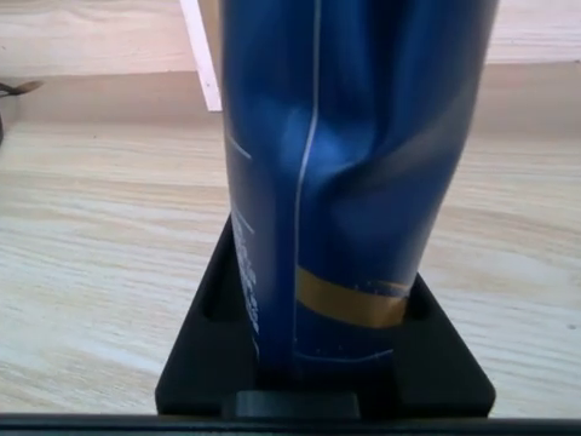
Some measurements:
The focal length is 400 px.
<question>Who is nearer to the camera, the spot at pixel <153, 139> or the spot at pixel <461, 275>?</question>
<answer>spot at pixel <461, 275></answer>
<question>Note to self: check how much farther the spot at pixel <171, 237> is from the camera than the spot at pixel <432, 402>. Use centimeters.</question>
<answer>20.2</answer>
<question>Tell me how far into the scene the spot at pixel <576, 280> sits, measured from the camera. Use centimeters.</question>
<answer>20.5</answer>
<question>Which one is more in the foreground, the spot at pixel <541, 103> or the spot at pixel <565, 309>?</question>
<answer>spot at pixel <565, 309></answer>
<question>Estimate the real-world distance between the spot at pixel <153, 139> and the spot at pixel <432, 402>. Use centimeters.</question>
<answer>35.9</answer>
